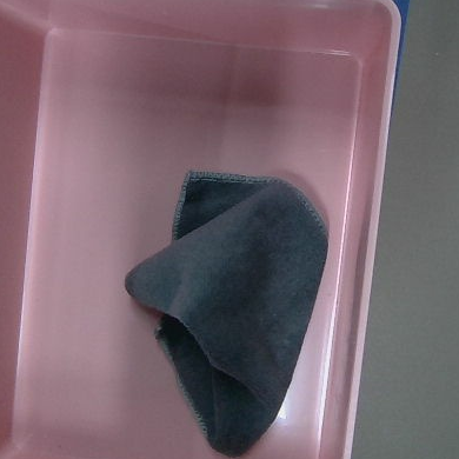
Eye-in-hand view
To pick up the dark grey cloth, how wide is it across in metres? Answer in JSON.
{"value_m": 0.12}
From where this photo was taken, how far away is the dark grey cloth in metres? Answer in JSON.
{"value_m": 0.33}
